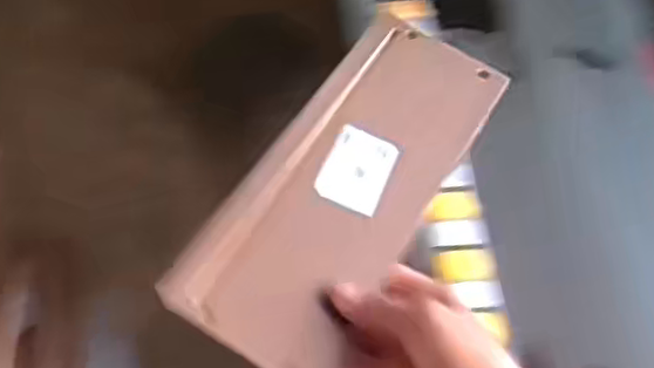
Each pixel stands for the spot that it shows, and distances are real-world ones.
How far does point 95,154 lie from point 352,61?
102.0 cm

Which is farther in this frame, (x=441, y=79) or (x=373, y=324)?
(x=441, y=79)

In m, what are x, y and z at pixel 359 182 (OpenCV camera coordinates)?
(0.022, -0.001, 0.532)

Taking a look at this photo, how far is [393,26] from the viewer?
0.613 metres

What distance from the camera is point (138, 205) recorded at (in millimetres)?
1319

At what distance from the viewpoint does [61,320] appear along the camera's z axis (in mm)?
888

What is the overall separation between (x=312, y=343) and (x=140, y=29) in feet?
5.124

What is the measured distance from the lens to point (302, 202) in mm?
509

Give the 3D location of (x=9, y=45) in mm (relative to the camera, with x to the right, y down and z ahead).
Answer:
(-792, -348, 1860)

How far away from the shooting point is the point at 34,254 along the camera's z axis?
91.7 cm

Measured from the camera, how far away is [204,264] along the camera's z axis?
48.3 cm

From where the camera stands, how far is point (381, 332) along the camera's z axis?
18.56 inches

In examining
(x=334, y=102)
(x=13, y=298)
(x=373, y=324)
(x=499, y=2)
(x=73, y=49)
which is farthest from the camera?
(x=73, y=49)

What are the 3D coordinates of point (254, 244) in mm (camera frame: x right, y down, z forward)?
(-46, 38, 488)

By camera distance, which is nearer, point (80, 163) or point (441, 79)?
point (441, 79)

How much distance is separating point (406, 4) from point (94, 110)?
1.113m

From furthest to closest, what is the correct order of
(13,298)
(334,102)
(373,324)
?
(13,298) > (334,102) > (373,324)

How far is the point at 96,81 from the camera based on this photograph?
172.3 centimetres

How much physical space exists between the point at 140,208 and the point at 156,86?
465 mm

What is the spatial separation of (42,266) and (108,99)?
826mm

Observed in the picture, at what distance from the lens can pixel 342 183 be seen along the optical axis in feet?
1.730

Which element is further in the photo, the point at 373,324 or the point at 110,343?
the point at 110,343

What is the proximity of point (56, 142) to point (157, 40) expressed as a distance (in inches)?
17.25
